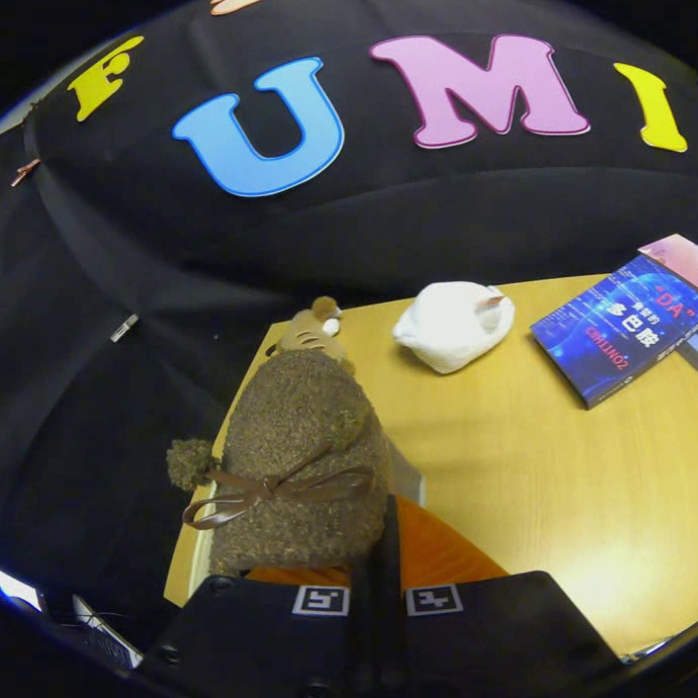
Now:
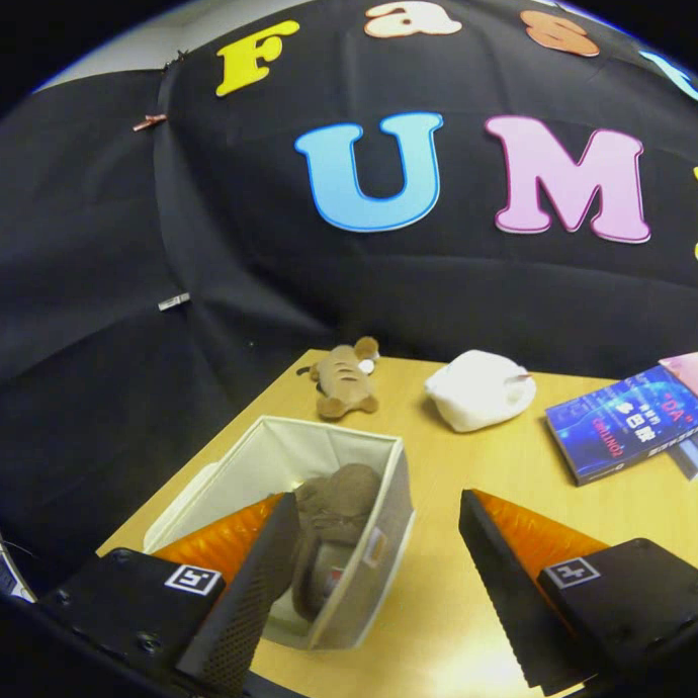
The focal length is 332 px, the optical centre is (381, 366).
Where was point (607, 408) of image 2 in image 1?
[597, 312]
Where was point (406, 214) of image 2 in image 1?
[315, 162]
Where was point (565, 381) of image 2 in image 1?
[545, 288]
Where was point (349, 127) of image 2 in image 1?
[223, 99]
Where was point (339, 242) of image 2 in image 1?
[256, 210]
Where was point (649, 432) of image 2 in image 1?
[651, 335]
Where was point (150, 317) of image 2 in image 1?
[109, 352]
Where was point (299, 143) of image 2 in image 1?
[177, 130]
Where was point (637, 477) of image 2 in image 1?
[651, 387]
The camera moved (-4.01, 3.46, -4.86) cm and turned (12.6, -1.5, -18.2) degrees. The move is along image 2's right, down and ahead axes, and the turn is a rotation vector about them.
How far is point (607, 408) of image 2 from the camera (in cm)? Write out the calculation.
In image 1: (597, 312)
Lens distortion: too large to triangulate
Depth ~ 46.5 cm
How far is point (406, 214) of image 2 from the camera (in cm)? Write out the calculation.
In image 1: (315, 162)
Lens distortion: too large to triangulate
Depth ~ 64.6 cm
